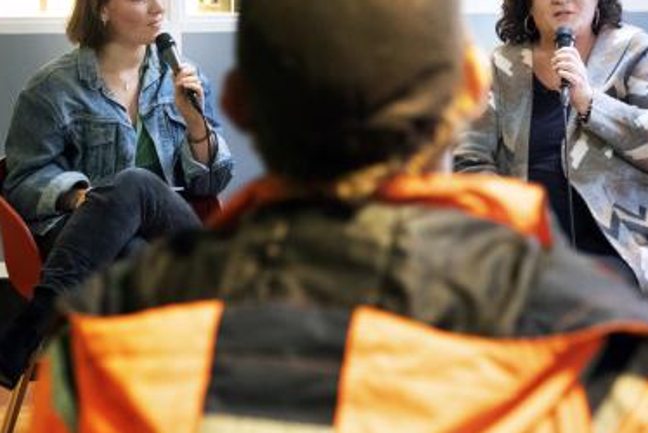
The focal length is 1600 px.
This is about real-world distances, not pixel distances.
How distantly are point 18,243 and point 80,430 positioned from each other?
297 centimetres

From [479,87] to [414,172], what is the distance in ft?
0.25

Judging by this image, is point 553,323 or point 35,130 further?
point 35,130

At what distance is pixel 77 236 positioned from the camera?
3800 millimetres

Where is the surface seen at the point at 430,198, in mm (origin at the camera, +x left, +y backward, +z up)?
(-72, -1083, 12)

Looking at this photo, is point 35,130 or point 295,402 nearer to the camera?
point 295,402

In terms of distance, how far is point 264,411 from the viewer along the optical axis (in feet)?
3.37

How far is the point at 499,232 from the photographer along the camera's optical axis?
1062mm

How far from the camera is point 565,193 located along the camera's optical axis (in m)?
3.67

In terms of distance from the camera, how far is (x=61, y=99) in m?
4.06

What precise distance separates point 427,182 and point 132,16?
10.3 ft

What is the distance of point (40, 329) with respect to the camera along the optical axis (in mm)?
3788

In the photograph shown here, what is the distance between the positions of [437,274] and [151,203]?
2.85m

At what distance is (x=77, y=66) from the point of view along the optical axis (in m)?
4.13

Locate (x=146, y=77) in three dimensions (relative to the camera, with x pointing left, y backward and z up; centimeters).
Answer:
(46, -415, 36)

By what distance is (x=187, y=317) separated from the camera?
105 centimetres

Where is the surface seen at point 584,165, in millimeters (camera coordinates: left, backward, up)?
(-597, -3651, 117)

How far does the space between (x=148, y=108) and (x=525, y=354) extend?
3156 millimetres

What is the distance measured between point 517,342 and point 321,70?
215mm

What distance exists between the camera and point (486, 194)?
109 centimetres

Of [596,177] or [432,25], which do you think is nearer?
[432,25]
